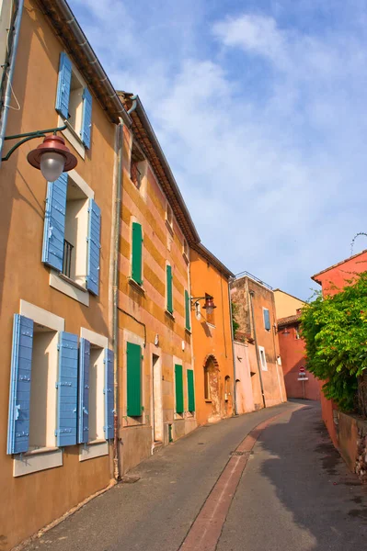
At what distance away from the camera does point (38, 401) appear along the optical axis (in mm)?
6211

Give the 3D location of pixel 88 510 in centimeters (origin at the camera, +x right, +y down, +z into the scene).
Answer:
(-129, 320, 639)

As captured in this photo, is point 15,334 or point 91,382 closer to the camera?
point 15,334

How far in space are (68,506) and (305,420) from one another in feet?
41.5

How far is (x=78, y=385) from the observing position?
687 cm

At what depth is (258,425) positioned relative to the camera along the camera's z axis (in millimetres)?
16188

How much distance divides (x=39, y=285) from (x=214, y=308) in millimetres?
12644

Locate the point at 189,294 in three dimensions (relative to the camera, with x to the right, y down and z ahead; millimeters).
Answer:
(200, 683, 17000)

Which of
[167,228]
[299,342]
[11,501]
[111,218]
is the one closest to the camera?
[11,501]

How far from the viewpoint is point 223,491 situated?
24.0 ft

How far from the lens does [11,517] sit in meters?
4.95

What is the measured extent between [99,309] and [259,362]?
63.3ft

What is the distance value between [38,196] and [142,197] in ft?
17.6

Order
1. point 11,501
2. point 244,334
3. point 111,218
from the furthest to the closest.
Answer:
point 244,334
point 111,218
point 11,501

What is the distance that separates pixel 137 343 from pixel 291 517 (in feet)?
16.6

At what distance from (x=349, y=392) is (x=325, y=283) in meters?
4.20

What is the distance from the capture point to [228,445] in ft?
39.2

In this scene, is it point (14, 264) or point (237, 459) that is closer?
point (14, 264)

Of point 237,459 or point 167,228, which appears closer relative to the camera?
point 237,459

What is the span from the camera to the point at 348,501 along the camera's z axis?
644 cm

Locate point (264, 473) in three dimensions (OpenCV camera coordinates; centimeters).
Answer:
(149, 364, 862)

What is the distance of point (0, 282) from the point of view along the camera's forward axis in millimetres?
5234

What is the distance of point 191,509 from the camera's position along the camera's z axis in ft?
21.1
